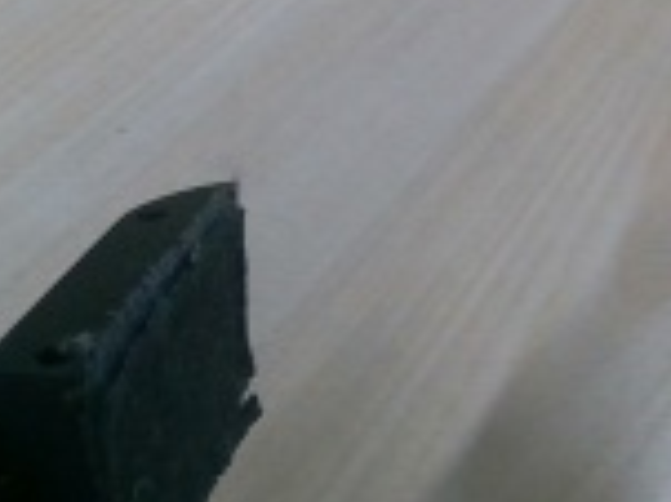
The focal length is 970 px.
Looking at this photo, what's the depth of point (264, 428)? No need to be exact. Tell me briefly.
Depth: 13 cm.
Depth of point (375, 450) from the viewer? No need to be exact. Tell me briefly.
Close to 13 cm.
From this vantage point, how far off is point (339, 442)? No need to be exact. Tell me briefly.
Around 13 cm.
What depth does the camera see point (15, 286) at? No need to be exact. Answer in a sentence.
I'd say 13 cm.
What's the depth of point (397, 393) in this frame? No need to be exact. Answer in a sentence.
That's 13 cm.
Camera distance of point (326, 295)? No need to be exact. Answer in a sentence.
That's 14 cm.
